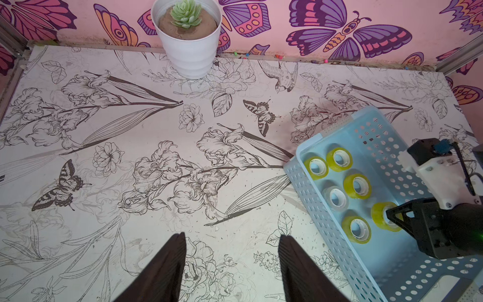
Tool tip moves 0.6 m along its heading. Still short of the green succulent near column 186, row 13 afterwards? no
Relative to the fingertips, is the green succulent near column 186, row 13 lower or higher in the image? higher
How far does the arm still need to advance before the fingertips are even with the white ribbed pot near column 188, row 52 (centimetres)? 29.3
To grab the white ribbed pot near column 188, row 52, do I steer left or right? left
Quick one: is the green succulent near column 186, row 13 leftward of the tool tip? yes
